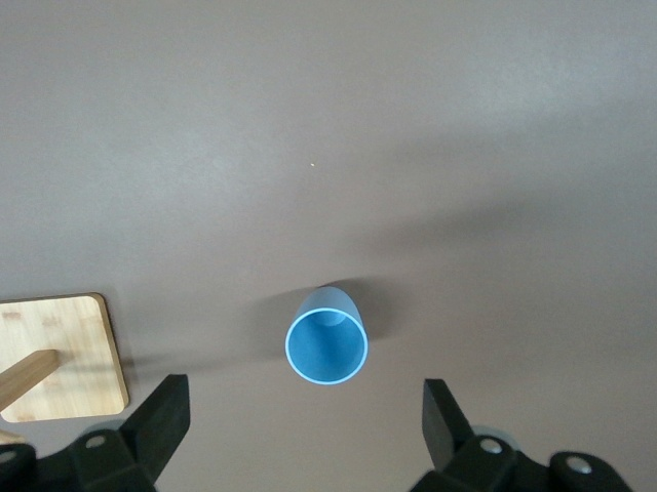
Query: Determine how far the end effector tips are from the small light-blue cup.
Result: 29.1 cm
